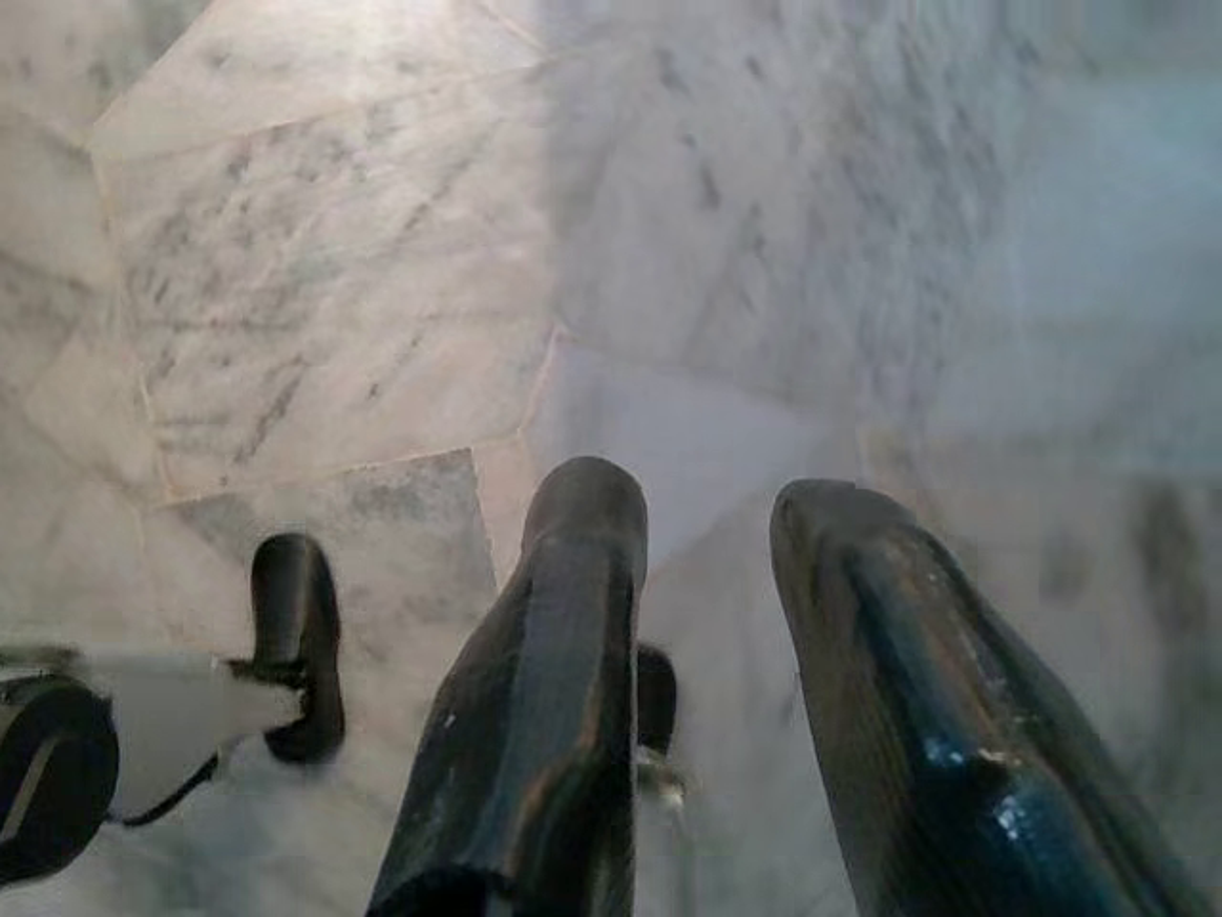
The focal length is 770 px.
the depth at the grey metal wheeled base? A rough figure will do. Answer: The depth is 36 cm.
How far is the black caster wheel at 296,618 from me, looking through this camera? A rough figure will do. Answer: Close to 64 cm.
